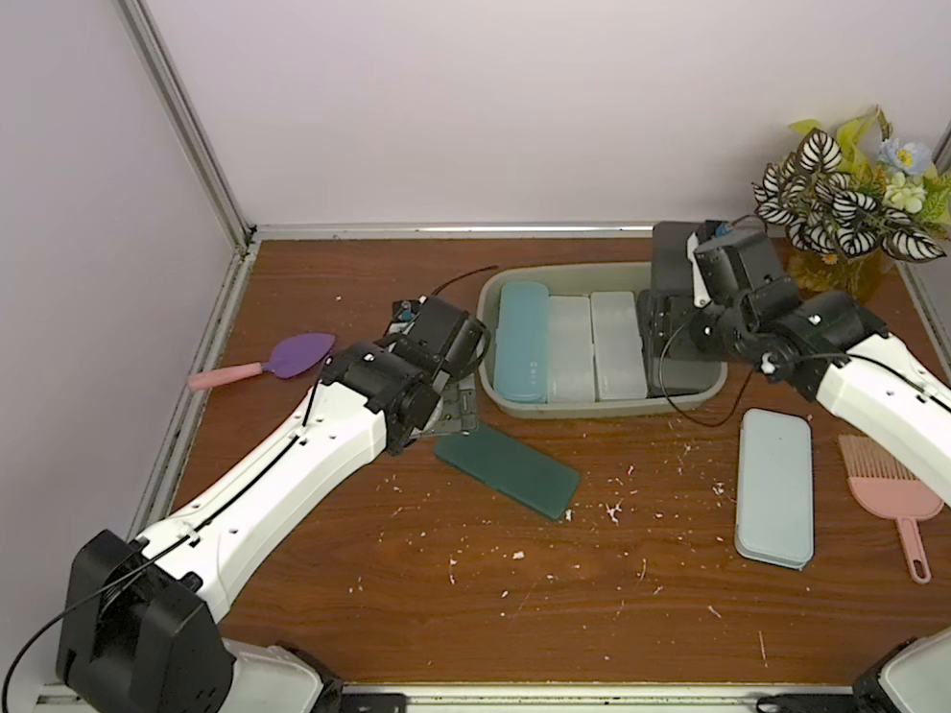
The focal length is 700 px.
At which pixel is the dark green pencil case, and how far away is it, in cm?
(523, 472), 93.5 cm
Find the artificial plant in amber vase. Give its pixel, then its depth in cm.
(846, 202), 89.3 cm
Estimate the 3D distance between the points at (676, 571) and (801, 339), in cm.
45.0
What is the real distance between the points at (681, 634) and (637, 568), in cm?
8.8
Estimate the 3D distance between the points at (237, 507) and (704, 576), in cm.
60.7
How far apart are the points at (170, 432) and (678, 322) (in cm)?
79.0
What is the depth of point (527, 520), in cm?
90.5
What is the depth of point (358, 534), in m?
0.901
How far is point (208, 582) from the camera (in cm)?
42.6
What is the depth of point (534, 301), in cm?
109.3
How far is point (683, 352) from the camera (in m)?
0.727
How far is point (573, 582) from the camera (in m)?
0.857
